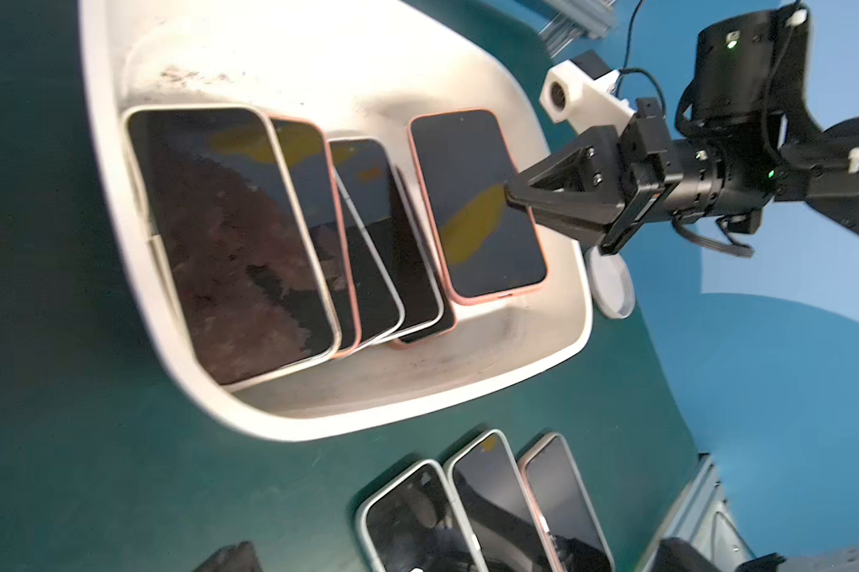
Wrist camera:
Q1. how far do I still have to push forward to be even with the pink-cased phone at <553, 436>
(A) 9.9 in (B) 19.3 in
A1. (A) 9.9 in

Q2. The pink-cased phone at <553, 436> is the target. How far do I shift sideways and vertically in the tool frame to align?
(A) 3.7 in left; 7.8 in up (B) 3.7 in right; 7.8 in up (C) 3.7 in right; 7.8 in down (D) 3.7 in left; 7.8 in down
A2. (C) 3.7 in right; 7.8 in down

